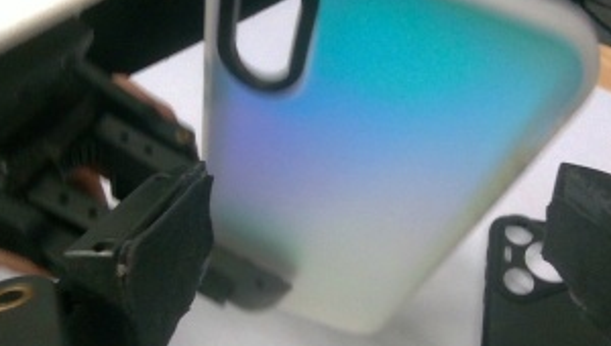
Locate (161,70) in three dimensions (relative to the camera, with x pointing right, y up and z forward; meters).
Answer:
(-0.161, 0.116, 0.508)

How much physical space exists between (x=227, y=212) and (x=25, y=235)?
6.4cm

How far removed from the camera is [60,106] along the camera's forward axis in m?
0.165

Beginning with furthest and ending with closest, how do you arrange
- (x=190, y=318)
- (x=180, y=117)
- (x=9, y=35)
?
(x=180, y=117) → (x=190, y=318) → (x=9, y=35)

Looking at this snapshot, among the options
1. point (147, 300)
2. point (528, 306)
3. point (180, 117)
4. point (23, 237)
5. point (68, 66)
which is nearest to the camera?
point (147, 300)

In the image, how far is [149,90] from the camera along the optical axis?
0.483 metres

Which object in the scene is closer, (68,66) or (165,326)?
(165,326)

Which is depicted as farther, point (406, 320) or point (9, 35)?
point (406, 320)

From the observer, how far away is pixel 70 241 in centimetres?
14.7

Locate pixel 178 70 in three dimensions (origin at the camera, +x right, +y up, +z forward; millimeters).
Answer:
(-141, 115, 502)

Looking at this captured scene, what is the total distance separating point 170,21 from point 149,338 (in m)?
1.117

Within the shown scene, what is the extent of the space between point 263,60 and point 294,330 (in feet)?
1.019

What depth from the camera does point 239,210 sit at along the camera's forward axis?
16.9cm

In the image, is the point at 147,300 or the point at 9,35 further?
the point at 9,35

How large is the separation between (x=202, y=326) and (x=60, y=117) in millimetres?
175

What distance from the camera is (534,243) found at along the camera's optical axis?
0.900 feet

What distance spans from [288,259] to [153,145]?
7.1 cm

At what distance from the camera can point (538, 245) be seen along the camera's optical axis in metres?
0.276

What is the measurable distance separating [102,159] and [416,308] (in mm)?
196

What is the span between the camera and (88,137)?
0.175m

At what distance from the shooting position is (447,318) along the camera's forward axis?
0.263 m

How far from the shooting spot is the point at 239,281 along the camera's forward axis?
156 mm

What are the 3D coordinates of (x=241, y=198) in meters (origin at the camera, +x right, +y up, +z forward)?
(-0.023, -0.009, 0.162)
